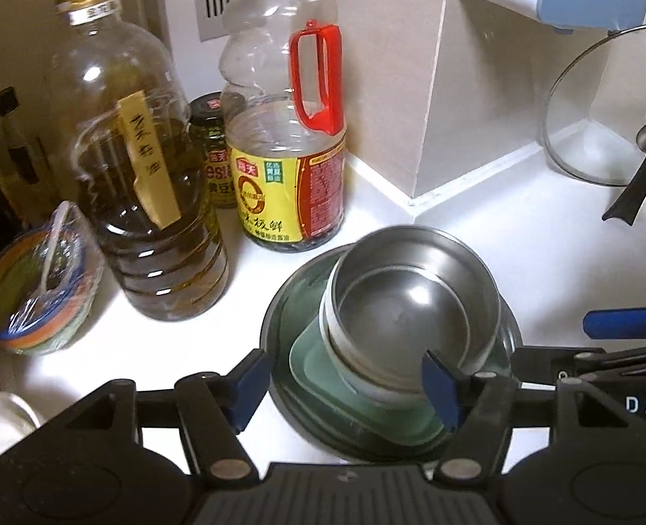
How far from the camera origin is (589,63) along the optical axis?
0.419 meters

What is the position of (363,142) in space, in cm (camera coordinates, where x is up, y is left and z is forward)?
(12.4, -4.1, 39.4)

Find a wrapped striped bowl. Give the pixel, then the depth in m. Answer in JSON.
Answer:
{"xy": [39, 290], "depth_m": 0.298}

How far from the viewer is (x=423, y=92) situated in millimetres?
291

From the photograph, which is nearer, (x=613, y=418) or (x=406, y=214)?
(x=613, y=418)

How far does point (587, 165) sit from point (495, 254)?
304 millimetres

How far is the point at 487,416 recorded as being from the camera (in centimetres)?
7.5

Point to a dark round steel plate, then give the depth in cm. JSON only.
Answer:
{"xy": [277, 311], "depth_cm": 31.7}

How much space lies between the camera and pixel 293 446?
0.273 m

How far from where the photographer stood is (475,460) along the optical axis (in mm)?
60

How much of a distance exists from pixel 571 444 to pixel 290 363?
0.260m

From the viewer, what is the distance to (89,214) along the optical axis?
0.841ft

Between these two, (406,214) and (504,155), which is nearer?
(406,214)

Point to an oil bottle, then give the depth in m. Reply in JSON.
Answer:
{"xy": [144, 221], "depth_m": 0.266}

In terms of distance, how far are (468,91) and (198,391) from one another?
1.067 feet

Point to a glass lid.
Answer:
[645, 111]

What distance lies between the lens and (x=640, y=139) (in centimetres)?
35.4

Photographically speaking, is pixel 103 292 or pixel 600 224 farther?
pixel 600 224

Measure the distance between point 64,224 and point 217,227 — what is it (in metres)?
0.173

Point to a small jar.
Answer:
[212, 152]

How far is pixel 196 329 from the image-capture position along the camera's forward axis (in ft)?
1.123

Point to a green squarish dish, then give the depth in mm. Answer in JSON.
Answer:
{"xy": [314, 375], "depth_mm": 305}

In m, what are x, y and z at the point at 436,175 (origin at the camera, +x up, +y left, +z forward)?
(0.085, -0.109, 0.366)
